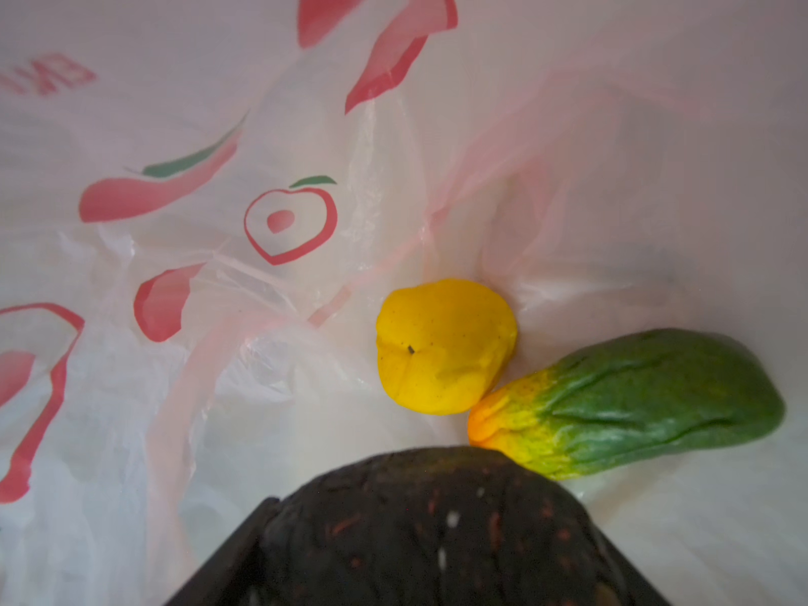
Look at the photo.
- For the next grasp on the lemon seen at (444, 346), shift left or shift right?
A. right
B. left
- A
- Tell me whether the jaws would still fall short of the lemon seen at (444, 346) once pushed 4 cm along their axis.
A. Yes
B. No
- A
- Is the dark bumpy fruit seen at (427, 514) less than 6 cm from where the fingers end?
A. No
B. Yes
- B
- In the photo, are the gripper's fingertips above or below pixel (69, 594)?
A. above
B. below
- A
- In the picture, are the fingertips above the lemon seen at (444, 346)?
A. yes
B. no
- B
